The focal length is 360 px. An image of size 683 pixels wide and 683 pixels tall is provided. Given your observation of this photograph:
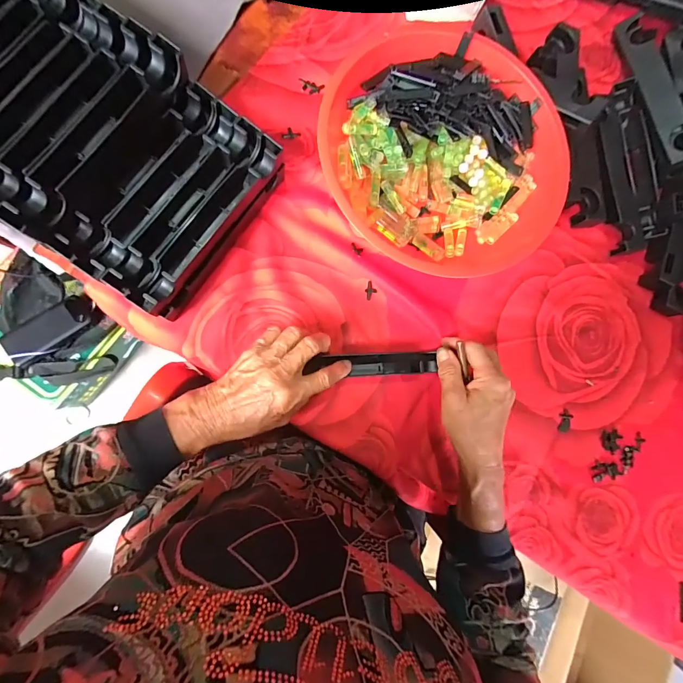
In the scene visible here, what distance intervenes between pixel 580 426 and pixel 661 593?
0.738ft

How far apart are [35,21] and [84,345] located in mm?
588

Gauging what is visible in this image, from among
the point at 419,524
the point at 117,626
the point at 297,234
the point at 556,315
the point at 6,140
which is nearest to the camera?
the point at 117,626

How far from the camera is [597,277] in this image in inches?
17.80

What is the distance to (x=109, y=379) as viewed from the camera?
832mm

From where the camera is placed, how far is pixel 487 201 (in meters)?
0.400

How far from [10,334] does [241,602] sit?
821mm

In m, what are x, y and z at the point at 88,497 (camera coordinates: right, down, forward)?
(-0.188, 0.116, 0.270)

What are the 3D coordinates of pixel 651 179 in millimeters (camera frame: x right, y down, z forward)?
(378, -197, 445)

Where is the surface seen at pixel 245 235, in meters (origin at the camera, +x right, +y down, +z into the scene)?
(-0.100, -0.110, 0.381)

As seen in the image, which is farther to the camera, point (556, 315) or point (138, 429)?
point (556, 315)

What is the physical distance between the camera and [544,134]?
1.244 ft

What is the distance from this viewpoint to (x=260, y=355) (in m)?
0.320

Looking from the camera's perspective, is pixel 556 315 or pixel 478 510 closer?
pixel 478 510

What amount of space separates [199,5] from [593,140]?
0.477 m

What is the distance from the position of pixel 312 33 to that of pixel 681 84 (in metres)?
0.449

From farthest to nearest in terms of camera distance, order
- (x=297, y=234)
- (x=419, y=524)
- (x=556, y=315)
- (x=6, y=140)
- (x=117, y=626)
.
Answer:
(x=419, y=524) → (x=556, y=315) → (x=297, y=234) → (x=6, y=140) → (x=117, y=626)

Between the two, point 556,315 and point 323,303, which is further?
point 556,315

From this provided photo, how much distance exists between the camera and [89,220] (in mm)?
312

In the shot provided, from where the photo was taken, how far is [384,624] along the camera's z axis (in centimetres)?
21.9

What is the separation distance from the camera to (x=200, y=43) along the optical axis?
1.304 feet

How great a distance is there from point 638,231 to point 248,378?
1.575ft

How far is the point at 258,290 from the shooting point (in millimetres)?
381
